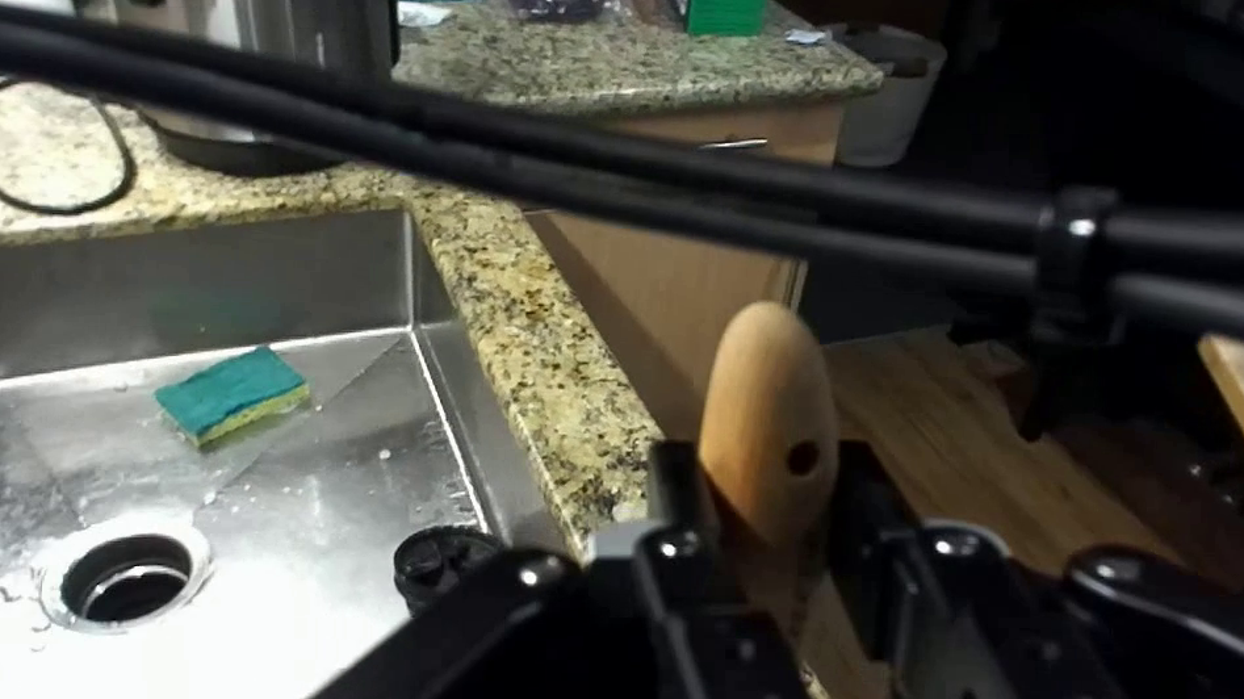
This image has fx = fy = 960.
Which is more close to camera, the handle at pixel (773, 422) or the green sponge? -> handle
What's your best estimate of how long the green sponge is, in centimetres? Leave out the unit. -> 11.1
